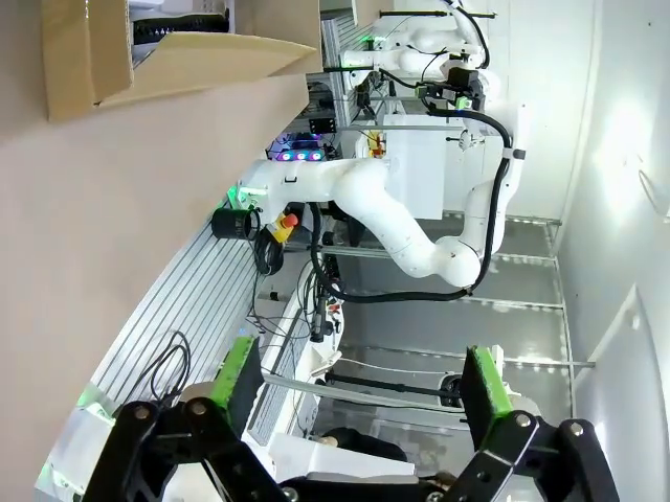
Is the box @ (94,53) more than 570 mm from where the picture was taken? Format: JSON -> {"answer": false}
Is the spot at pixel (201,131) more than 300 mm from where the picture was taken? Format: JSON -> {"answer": true}
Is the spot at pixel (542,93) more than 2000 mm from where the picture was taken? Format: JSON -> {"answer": true}
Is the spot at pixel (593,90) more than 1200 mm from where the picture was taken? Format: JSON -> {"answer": true}
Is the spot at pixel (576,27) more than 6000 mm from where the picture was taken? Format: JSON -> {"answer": false}
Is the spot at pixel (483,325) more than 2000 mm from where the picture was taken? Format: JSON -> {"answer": true}
